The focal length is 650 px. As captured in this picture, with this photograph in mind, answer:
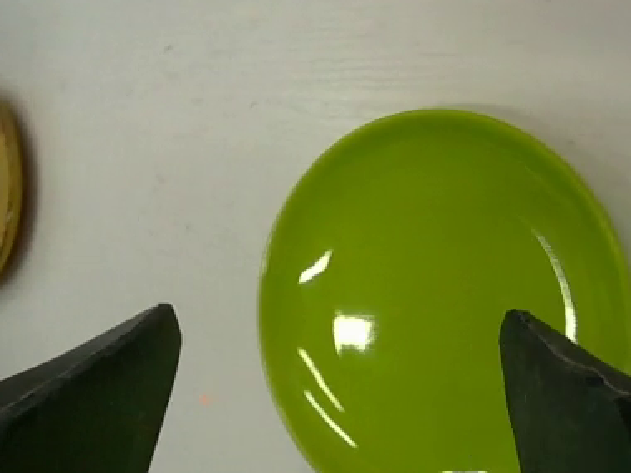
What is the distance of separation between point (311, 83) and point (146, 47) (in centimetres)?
11.8

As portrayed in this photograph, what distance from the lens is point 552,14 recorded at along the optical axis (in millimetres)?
210

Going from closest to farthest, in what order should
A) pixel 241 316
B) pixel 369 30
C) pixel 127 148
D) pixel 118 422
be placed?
pixel 118 422 → pixel 369 30 → pixel 241 316 → pixel 127 148

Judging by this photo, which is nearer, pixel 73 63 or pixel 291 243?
pixel 291 243

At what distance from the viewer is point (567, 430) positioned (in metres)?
0.103

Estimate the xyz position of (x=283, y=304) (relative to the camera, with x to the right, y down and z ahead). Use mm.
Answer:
(-13, 29, 274)

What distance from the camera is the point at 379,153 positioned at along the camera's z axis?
0.243 meters

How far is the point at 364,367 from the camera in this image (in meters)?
0.252

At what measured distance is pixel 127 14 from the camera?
36.2cm

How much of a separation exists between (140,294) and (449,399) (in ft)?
0.626

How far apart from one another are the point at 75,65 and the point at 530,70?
0.926 ft

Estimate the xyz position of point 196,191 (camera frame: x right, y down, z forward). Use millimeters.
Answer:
(-58, -22, 325)

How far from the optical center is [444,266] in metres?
0.230

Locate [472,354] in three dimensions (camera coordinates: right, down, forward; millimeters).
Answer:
(55, 41, 222)

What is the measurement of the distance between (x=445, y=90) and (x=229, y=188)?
11.8 centimetres

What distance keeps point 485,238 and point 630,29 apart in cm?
7.9

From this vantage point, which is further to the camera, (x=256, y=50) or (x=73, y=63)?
(x=73, y=63)

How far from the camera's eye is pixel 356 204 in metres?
0.254

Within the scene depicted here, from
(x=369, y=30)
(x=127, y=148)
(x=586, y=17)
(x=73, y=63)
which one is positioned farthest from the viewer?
(x=73, y=63)

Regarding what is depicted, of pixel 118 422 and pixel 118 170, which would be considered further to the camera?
pixel 118 170

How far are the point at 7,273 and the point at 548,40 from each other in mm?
381

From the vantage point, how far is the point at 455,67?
0.765 feet

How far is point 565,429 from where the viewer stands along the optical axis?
0.341ft
